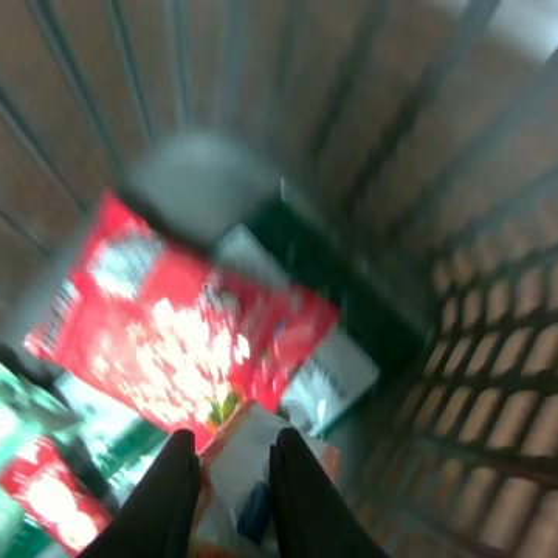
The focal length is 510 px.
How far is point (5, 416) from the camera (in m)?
0.285
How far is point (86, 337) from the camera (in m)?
0.289
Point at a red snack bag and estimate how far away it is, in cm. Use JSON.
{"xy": [34, 479], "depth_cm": 27.1}
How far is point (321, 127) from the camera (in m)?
0.289
